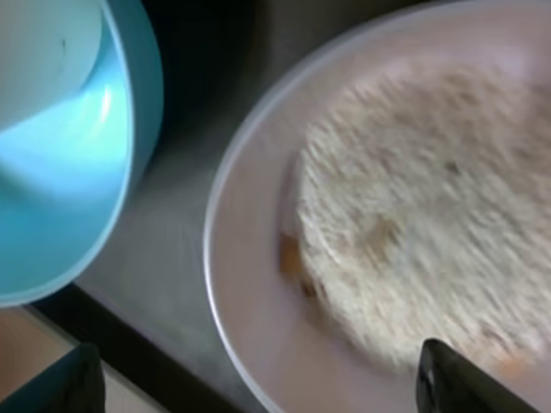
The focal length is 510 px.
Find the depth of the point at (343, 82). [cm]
The camera is 14.9 cm from the point at (343, 82).

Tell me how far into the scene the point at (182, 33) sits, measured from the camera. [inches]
Looks like 6.0 in.

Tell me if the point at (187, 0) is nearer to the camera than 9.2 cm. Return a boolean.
false

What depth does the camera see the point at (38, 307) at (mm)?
About 199 mm from the camera.

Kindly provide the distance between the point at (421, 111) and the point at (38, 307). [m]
approx 0.161 m

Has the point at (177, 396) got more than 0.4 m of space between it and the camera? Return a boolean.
false

